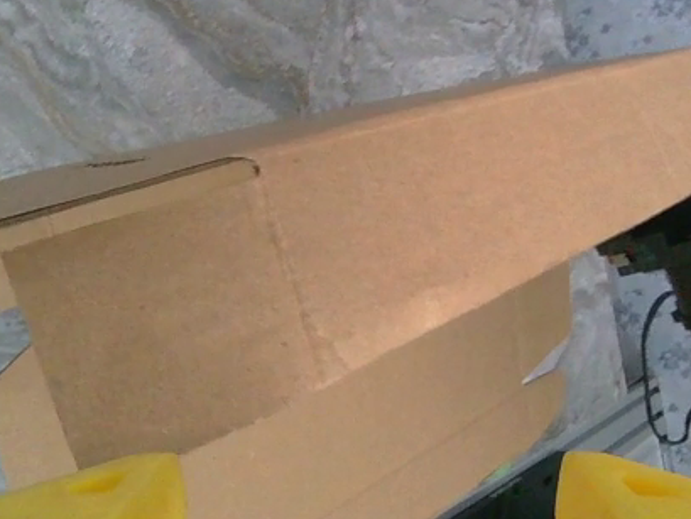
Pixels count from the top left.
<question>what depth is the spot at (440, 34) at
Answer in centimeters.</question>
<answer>60.2 centimeters</answer>
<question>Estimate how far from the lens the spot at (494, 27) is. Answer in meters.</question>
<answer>0.657 meters</answer>
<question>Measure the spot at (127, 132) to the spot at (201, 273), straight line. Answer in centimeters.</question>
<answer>30.9 centimeters</answer>
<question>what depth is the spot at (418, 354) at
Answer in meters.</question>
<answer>0.399 meters</answer>
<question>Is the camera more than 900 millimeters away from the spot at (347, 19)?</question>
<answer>No</answer>
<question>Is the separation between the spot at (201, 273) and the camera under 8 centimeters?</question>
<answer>No</answer>
